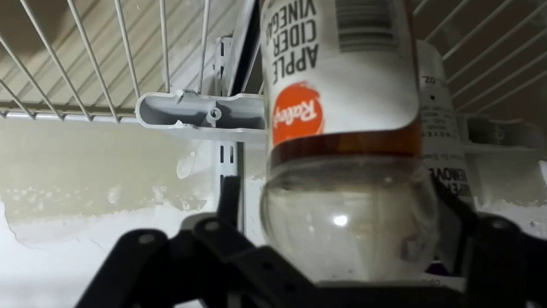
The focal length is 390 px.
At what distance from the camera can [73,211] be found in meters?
0.374

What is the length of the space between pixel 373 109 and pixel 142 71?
36.5 cm

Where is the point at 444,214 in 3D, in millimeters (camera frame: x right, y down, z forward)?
(58, 21, 138)

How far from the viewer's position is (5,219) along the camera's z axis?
0.359 meters

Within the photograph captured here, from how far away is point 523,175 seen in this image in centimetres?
50.1

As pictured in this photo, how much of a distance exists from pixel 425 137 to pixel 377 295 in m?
0.163

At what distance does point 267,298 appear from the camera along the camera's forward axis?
0.274 ft

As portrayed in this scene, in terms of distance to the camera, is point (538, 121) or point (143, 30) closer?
point (143, 30)

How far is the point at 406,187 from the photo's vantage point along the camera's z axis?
12.7 cm

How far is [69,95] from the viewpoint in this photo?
0.407 metres

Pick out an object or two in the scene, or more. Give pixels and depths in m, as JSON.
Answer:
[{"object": "brown bottle", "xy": [340, 57], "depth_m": 0.130}]

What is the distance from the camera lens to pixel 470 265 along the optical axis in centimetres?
9.6

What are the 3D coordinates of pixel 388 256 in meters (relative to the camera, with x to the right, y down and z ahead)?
(0.036, 0.032, 0.127)

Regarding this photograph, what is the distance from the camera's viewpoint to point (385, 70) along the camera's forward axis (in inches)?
5.07

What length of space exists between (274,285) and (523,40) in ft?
2.031

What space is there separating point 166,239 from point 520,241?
10.0 centimetres

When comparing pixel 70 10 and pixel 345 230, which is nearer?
pixel 345 230

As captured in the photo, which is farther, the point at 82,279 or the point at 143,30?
the point at 143,30
